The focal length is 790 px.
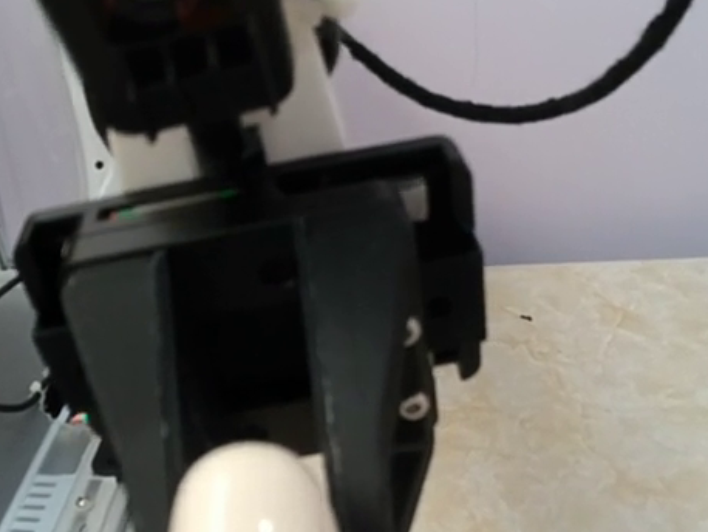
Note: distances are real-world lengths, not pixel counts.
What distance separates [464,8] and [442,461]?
381mm

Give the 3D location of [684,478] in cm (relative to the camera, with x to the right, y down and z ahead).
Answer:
(20.8, 13.3, 46.8)

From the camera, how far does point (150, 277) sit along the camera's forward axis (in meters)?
0.144

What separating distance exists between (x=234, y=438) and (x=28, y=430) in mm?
444

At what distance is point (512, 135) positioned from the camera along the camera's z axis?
0.712 meters

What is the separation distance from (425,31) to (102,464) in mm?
439

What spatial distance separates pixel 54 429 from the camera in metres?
0.549

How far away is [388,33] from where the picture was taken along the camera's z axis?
67.0 centimetres

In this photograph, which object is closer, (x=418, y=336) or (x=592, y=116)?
(x=418, y=336)

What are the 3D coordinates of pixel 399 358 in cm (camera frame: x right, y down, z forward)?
(0.8, 1.6, 13.7)

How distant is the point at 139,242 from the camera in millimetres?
151

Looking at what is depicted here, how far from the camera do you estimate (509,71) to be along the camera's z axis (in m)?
0.683

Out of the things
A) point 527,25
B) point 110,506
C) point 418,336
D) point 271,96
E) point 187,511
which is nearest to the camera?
point 187,511

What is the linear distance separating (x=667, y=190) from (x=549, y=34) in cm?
19.5

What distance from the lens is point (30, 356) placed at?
0.635 metres

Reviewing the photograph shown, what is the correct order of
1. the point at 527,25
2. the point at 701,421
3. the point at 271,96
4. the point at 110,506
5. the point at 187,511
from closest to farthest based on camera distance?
the point at 187,511 → the point at 271,96 → the point at 110,506 → the point at 701,421 → the point at 527,25

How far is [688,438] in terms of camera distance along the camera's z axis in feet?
1.637

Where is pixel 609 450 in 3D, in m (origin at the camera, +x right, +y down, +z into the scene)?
(0.167, 0.120, 0.496)

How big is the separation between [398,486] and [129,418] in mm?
62

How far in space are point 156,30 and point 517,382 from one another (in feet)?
1.607

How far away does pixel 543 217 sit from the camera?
2.463 feet

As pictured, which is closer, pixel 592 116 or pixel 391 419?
pixel 391 419

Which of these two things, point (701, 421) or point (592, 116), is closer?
point (701, 421)
